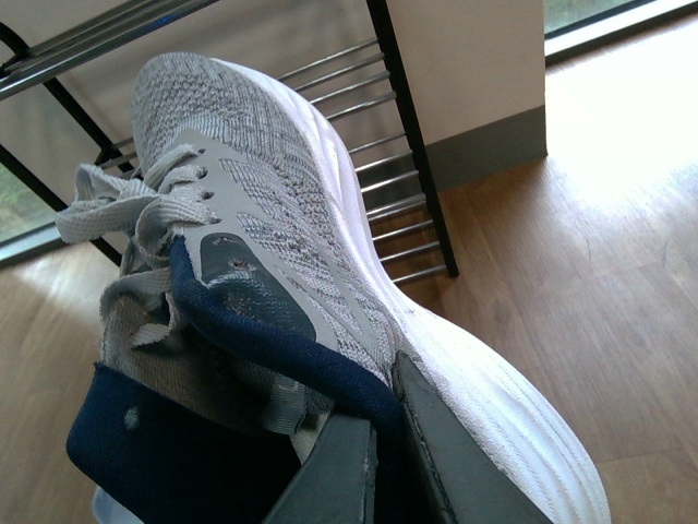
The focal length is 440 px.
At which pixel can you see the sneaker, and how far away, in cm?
(272, 195), 13.6 cm

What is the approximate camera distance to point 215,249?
0.10 m

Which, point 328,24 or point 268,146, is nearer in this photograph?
point 268,146

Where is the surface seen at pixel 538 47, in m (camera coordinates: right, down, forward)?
(0.309, -0.359, 0.704)

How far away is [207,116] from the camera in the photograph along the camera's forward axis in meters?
0.17

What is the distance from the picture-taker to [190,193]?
127 millimetres

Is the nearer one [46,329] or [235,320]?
[235,320]

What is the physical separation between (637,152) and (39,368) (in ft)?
4.26

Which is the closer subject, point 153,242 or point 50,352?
point 153,242

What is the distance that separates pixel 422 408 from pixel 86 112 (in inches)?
30.64

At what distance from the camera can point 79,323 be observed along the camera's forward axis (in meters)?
1.02

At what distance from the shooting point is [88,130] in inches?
26.51

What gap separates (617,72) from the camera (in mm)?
954

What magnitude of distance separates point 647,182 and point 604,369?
0.36 meters

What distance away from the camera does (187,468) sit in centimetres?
10.7

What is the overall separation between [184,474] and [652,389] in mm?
628

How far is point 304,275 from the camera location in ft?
0.35

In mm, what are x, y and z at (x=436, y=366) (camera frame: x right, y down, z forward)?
(21, 24, 107)
